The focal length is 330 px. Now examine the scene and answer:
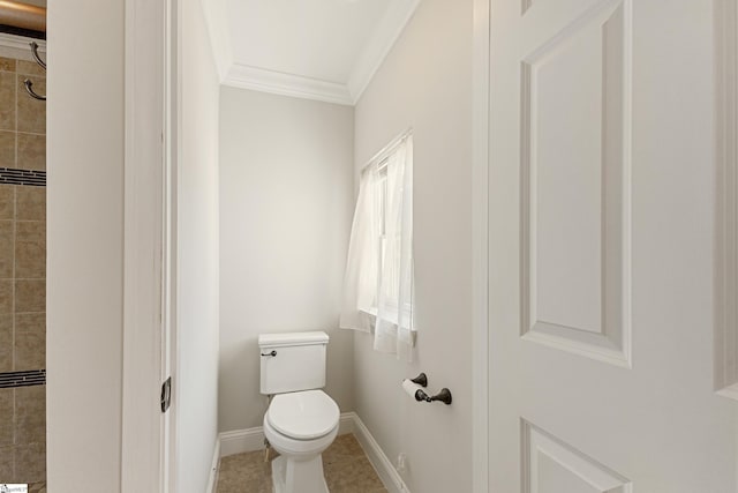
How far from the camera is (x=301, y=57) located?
2119 millimetres

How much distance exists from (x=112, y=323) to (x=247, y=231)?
5.53ft

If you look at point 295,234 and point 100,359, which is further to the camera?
point 295,234

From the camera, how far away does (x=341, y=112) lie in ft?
8.24

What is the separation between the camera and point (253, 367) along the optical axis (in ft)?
7.39

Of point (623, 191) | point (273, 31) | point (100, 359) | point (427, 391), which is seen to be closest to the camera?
point (623, 191)

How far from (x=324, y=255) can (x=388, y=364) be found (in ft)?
3.11

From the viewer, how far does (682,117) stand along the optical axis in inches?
17.6

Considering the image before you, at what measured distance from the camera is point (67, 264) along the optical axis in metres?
0.62

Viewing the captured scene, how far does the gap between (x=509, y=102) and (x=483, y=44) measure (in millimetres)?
218

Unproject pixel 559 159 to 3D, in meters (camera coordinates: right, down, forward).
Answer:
(0.36, -0.16, 0.62)

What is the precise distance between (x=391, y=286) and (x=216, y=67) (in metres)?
1.69

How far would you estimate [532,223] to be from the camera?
678 mm

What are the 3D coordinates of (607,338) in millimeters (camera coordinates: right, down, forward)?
(384, 149, 534)

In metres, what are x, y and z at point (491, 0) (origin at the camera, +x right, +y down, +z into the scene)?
(0.30, -0.60, 0.81)

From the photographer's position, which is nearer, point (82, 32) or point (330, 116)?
point (82, 32)

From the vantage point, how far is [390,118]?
1.84 meters

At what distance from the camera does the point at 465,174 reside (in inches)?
45.6

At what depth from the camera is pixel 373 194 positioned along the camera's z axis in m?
2.14

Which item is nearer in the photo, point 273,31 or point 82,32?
point 82,32

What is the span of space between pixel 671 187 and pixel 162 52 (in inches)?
36.1

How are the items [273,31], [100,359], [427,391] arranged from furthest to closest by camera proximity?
[273,31] > [427,391] > [100,359]

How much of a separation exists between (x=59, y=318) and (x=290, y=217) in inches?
70.3
